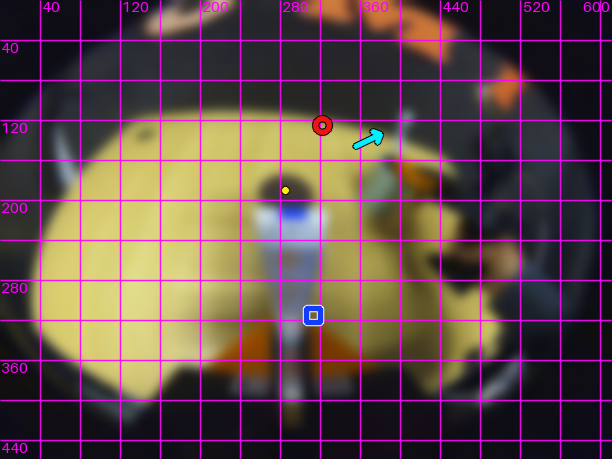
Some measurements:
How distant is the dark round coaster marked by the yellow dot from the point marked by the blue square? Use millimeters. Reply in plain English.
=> ~204 millimeters
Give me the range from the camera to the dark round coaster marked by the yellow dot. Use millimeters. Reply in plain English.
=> 305 millimeters from the camera.
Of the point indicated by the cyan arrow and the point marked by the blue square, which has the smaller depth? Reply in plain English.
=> The point marked by the blue square, I think.
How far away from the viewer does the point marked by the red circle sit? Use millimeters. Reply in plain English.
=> Somewhere near 450 millimeters.
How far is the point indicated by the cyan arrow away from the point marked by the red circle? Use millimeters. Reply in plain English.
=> I'd say 177 millimeters.
